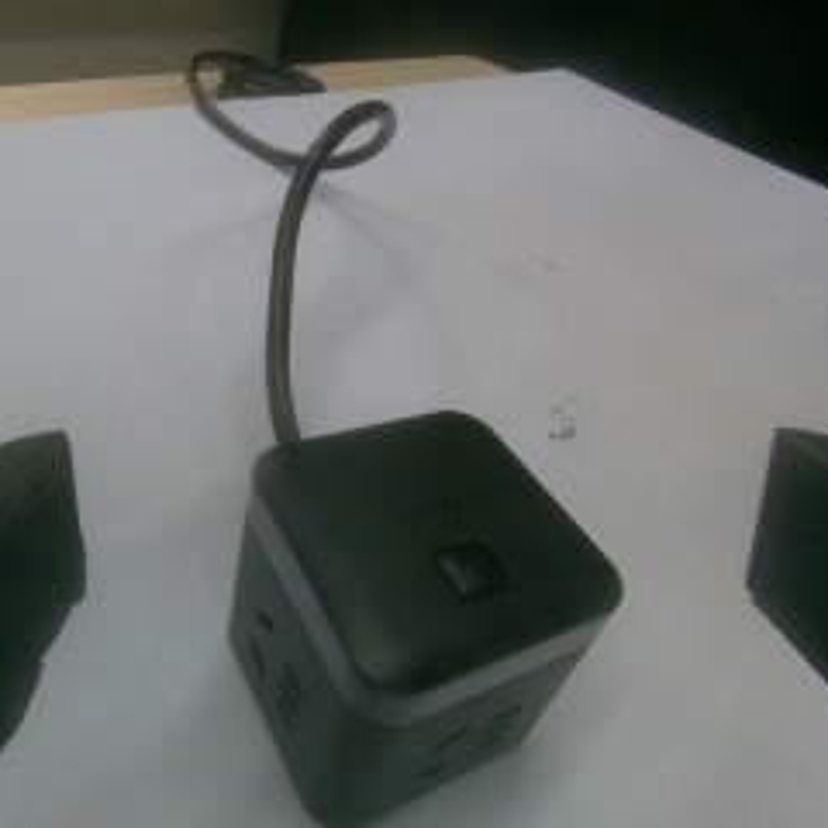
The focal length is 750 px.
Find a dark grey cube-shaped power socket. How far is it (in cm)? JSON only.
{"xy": [429, 588], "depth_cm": 13.5}
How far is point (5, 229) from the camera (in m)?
0.311
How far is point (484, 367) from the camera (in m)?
0.299
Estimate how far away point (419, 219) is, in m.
0.387
